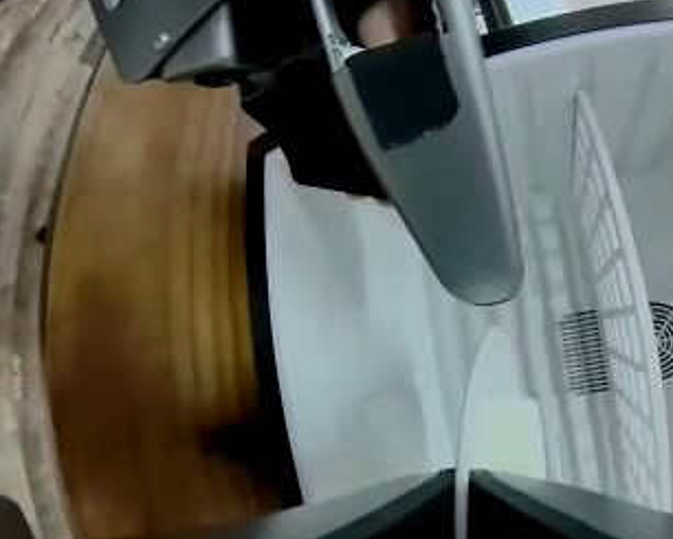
The point at (502,82) and the point at (196,361): which is further from the camera? Return JSON.
Answer: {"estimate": "point at (196,361)"}
I want to know how far the point at (458,381) is from the camera. Answer in centimetres. Return JSON.
Answer: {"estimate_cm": 35.3}
how far away is the point at (671,436) from the camera in this shot
Answer in centimetres. Return JSON.
Answer: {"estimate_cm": 19.2}
Who is nearer to the camera, the point at (542,225) or the point at (267,137)? Return JSON.
Answer: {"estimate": "point at (267,137)"}
the camera and the point at (649,174) less than 10 centimeters apart? Return JSON.
Answer: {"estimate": false}
